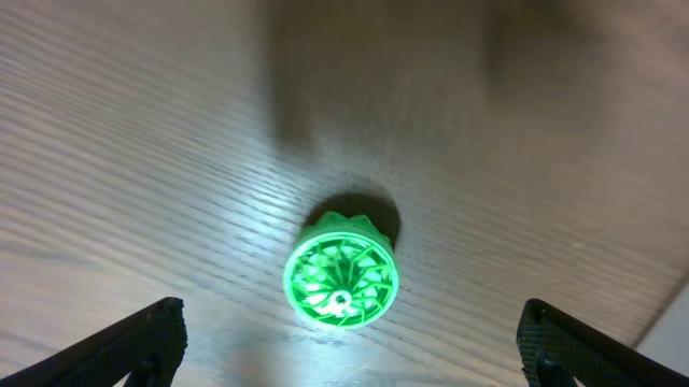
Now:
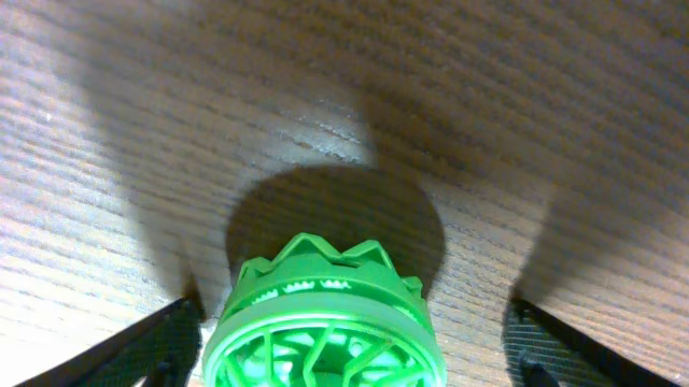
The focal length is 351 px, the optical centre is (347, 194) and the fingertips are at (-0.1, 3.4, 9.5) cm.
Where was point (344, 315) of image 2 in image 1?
[351, 233]
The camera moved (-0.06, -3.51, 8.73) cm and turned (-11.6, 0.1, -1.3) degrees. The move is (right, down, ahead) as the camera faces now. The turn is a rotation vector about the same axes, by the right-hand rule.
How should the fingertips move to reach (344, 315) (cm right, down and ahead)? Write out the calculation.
Match in image 1: (351, 233)
Lens distortion: small
Corrected for the turn = (351, 233) rotated by (11.6, -0.1, 1.3) degrees = (350, 162)
Shift in y = 162 − 315 = -153 px
Pixels from centre = 162 − 194 = -32 px
Depth = (focal length × move down − pixels from centre × move ahead) ÷ shift = (351 × (-3.51) − (-32) × 8.73) ÷ (-153) = (-1232.01 − (-279.36)) ÷ (-153) = -952.65 ÷ (-153) = 6.2 cm
Right of the camera = (x − centre x) × depth ÷ focal length = (344 − 347) × 6.2 ÷ 351 = -0.1 cm
Down from the camera = (y − centre y) × depth ÷ focal length = (315 − 194) × 6.2 ÷ 351 = 2.1 cm
Offset = (right, down, depth) − fingertips = (-0.1, 2.1, 6.2) − (-0.1, 3.4, 9.5) = (0.0, -1.3, -3.3) cm
Between the fingers? no
